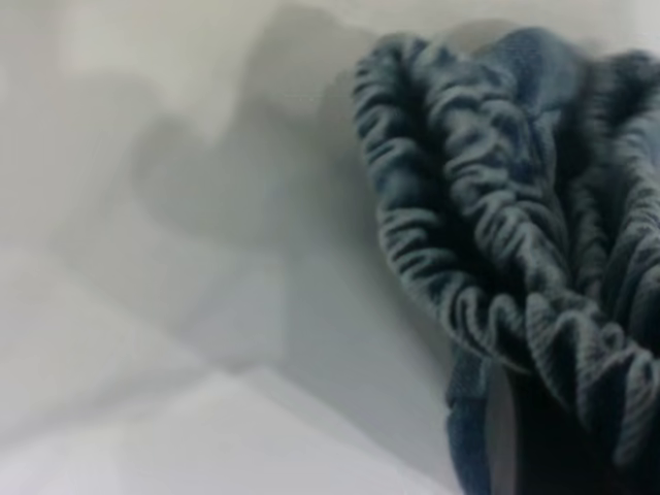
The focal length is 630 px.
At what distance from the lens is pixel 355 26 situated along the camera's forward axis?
195mm
